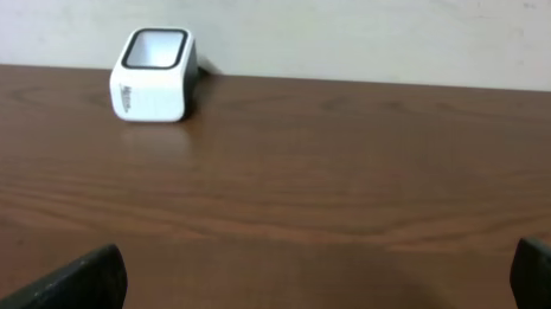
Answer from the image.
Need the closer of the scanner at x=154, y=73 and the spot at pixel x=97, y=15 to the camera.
scanner at x=154, y=73

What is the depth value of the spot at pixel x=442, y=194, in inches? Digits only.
14.5

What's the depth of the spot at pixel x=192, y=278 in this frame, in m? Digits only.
0.299

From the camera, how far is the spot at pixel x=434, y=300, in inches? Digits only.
10.7

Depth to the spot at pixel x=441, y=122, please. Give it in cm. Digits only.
49.1

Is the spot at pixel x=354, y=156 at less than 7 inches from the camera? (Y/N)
N

